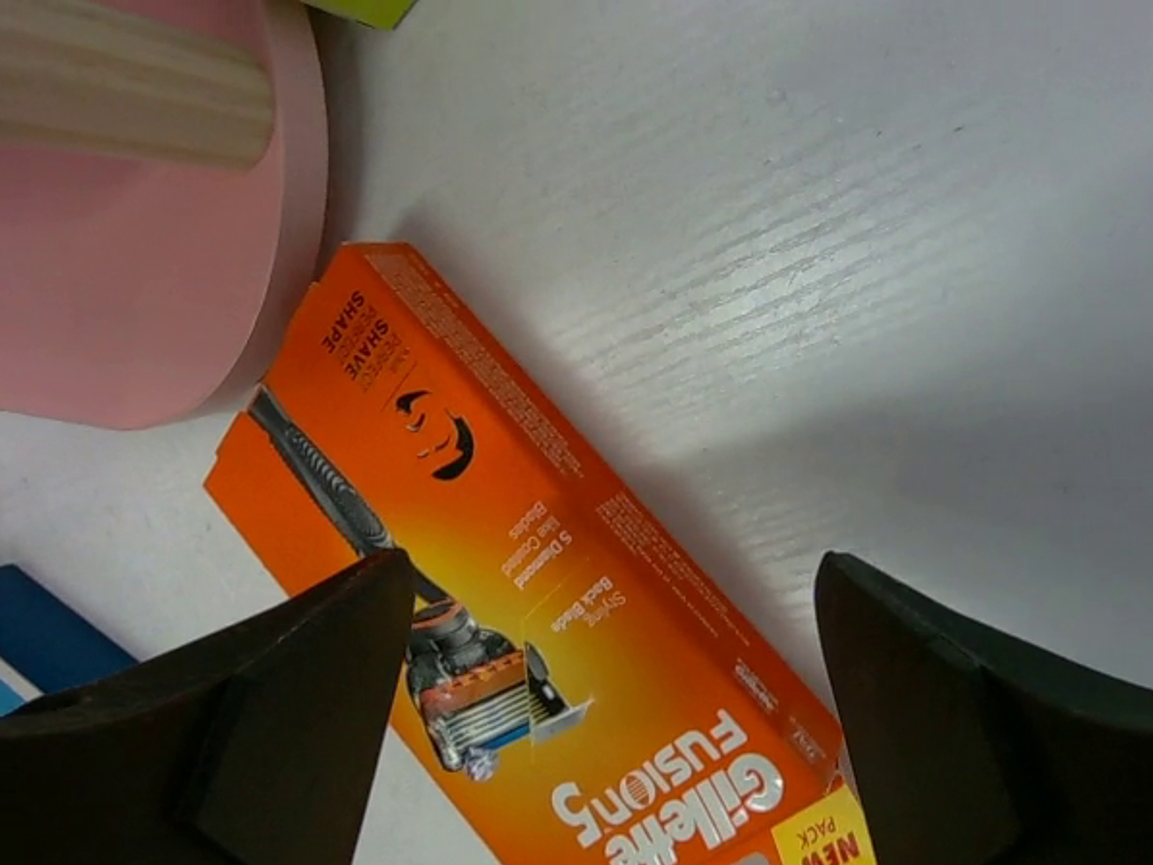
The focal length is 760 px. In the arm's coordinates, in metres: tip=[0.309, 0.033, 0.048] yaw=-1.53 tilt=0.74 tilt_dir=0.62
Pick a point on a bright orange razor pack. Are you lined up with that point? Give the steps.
Bright orange razor pack: at (632, 752)
Where the gripper would land if lowered straight down: (686, 492)
Error right in the image ≈ -0.002 m
Error up in the image ≈ -0.060 m
Image right, in the arm's axes = (cos(yaw), sin(yaw)) = (cos(-1.53), sin(-1.53)) = (0.041, -0.999)
Image up, in the arm's axes = (-sin(yaw), cos(yaw)) = (0.999, 0.041)
Move = error right × image right + error up × image up = -0.002 × (0.041, -0.999) + (-0.060) × (0.999, 0.041) = (-0.060, 0.000) m
New position = tip + move = (0.309, 0.033) + (-0.060, 0.000) = (0.249, 0.033) m
Distance to move = √((-0.060)² + 0.000²) = 0.060 m
Lined up (within 0.02 m)? 0.060 ≥ 0.02, so no
